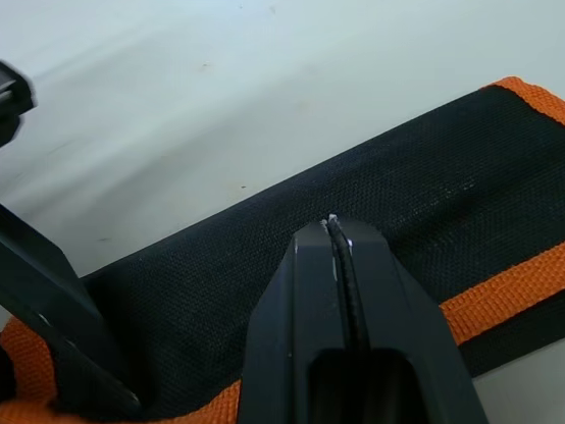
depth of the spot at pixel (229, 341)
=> 96 mm
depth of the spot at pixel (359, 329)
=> 60 mm
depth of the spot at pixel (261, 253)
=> 111 mm
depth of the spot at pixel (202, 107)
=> 171 mm
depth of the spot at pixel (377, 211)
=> 111 mm
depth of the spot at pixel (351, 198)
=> 117 mm
